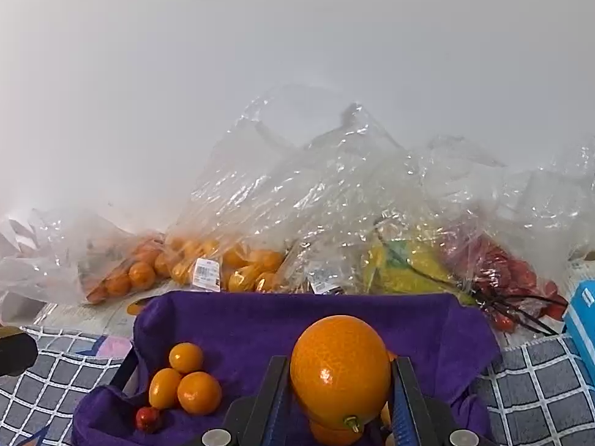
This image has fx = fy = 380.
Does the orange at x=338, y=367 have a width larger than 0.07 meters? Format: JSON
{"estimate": false}
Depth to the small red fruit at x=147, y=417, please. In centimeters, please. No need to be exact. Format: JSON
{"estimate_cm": 29}
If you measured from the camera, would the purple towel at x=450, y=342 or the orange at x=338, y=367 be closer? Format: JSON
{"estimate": "orange"}
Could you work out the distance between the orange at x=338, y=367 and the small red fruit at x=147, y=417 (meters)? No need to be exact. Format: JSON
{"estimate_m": 0.27}
